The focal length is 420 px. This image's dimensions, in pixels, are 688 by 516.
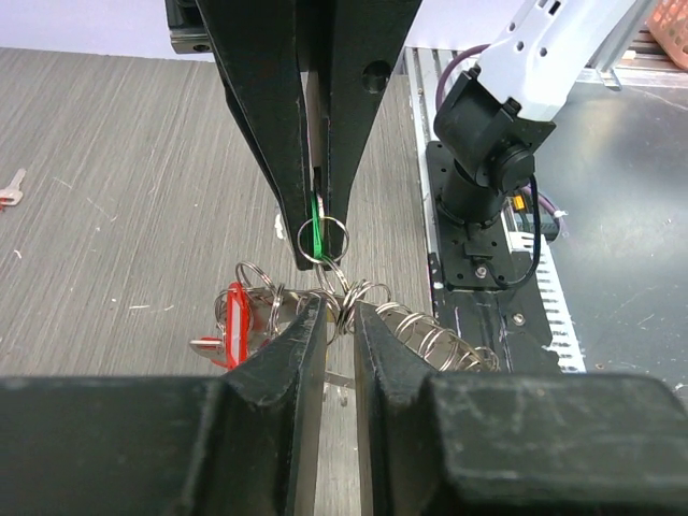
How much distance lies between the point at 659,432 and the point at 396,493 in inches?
1.46

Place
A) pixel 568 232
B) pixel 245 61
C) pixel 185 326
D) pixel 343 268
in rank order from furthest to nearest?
1. pixel 568 232
2. pixel 343 268
3. pixel 185 326
4. pixel 245 61

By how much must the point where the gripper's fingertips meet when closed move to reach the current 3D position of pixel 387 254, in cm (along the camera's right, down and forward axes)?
(4.6, -2.3, 27.4)

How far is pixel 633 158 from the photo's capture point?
1.714 feet

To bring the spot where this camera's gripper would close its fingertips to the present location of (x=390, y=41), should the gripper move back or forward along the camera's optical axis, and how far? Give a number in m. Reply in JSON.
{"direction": "back", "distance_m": 0.046}

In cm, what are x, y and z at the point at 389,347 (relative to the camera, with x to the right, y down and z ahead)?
(1.0, 2.0, 9.7)

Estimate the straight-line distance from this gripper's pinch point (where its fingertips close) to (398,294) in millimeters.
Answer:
256

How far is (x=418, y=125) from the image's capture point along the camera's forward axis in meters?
0.536

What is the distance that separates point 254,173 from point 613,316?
39.5cm

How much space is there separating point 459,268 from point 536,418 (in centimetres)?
38.9

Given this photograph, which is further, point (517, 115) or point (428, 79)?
point (428, 79)

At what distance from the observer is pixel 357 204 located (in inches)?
18.01

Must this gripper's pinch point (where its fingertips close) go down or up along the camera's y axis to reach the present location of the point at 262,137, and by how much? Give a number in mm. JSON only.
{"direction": "up", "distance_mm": 52}

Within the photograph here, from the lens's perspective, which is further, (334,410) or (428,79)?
(428,79)

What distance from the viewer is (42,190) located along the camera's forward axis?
0.442 m

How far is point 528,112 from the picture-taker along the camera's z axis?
0.310 meters

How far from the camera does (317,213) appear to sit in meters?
0.142

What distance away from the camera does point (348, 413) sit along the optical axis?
1.105 feet

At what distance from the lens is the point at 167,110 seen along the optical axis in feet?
1.719

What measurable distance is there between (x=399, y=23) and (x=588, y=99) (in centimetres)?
61.1

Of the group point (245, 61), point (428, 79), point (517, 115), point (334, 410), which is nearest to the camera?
point (245, 61)

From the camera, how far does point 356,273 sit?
40.9 cm

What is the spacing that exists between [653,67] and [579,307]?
0.486 metres

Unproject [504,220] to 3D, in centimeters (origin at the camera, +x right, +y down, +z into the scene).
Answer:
(17.4, -4.2, 45.6)

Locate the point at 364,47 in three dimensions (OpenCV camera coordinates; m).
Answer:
(0.005, -0.053, 0.104)

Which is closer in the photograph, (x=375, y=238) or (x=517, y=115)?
(x=517, y=115)

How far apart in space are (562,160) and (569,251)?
5.43 inches
